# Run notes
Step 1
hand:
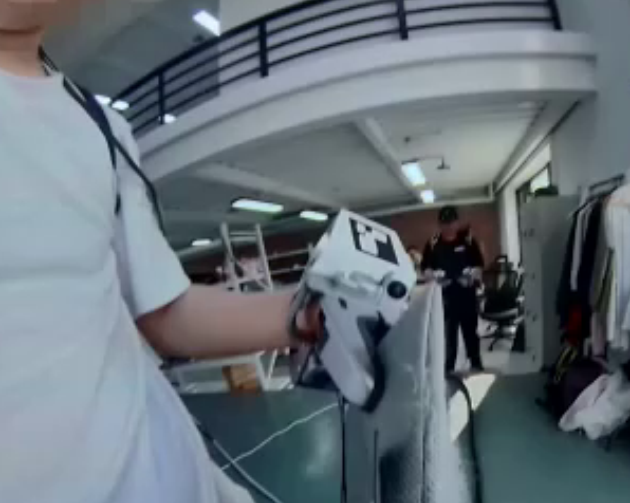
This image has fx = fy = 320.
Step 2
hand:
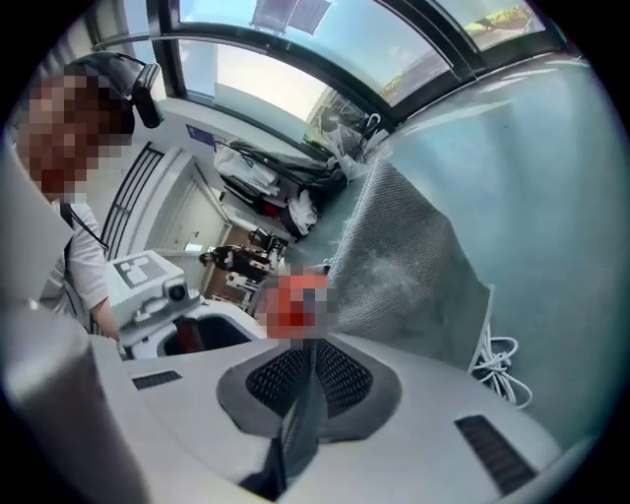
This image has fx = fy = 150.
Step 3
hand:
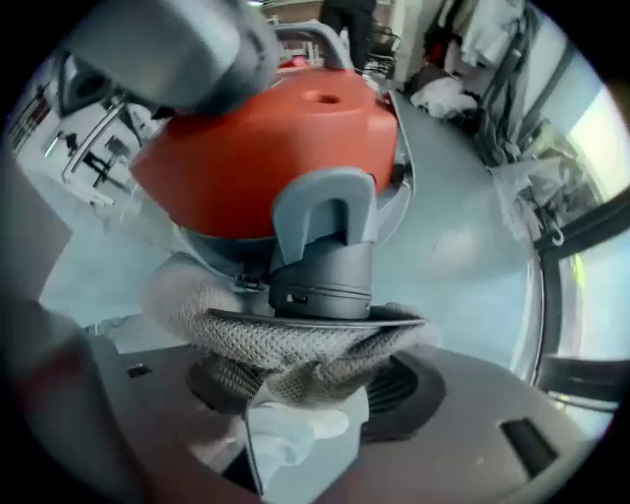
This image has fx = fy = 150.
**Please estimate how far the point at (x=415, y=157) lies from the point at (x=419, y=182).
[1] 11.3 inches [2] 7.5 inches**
2

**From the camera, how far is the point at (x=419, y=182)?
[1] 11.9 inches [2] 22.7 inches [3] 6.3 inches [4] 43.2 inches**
2

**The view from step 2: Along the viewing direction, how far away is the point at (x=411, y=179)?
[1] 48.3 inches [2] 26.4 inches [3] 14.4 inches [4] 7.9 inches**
2

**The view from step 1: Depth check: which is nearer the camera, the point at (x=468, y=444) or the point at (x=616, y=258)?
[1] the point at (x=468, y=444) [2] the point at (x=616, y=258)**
2

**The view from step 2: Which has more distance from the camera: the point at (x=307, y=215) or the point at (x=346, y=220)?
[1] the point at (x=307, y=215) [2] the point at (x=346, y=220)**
1

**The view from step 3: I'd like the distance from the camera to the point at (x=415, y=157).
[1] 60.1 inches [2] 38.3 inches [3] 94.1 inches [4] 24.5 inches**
4

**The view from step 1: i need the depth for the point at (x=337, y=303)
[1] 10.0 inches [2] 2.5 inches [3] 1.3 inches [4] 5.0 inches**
1

